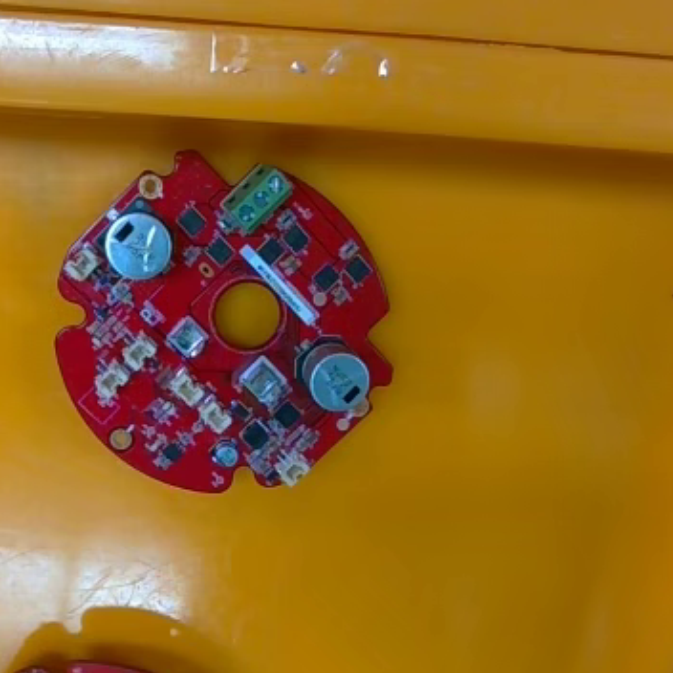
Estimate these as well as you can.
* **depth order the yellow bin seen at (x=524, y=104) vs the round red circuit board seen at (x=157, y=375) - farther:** the round red circuit board
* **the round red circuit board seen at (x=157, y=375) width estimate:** 3.6 inches
